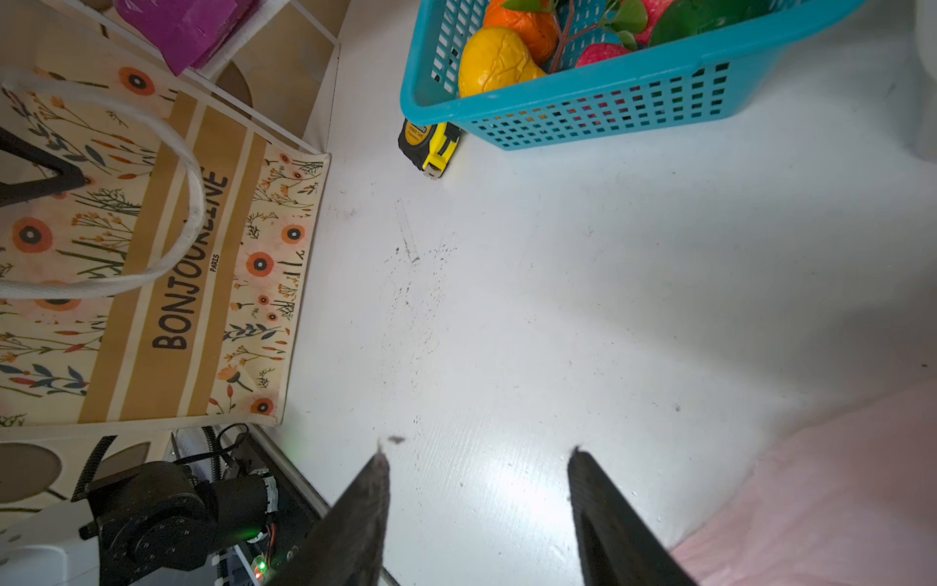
<question>Turning the camera which way, left or right, would succeed in moving the pink bag at (x=187, y=27) toward the centre of the frame?</question>
<answer>Left</answer>
<question>As the camera sees it, are both 'the gripper isn't left of the tape measure' and 'the tape measure isn't right of the gripper' true?</question>
<answer>Yes</answer>
